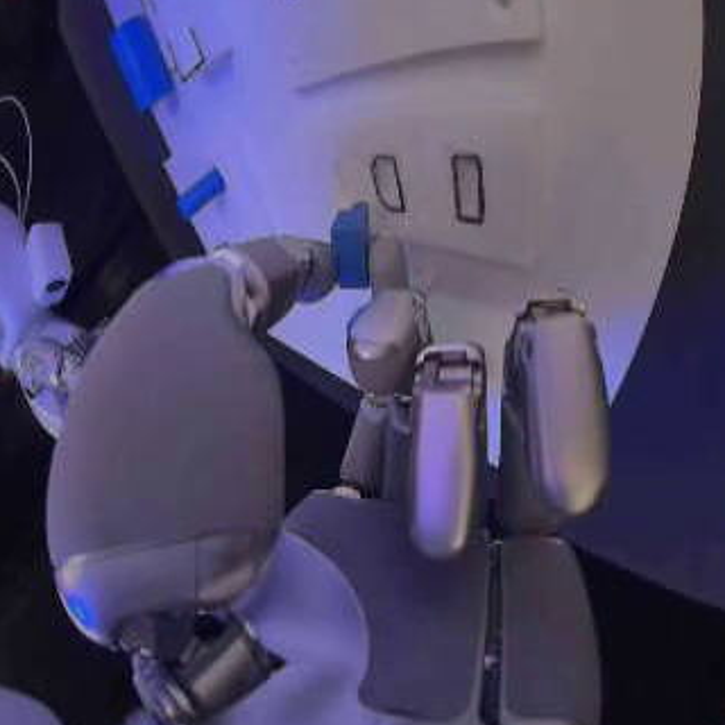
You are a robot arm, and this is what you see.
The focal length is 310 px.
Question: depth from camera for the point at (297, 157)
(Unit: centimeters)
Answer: It's 15.2 centimeters away.

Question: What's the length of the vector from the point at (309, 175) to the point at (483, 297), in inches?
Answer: Somewhere around 4.2 inches.

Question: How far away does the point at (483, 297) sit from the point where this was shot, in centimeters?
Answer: The depth is 14.3 centimeters.

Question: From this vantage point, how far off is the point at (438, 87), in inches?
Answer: Its depth is about 3.6 inches.

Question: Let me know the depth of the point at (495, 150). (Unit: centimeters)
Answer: Somewhere near 9.1 centimeters.

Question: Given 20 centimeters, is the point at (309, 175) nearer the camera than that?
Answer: yes

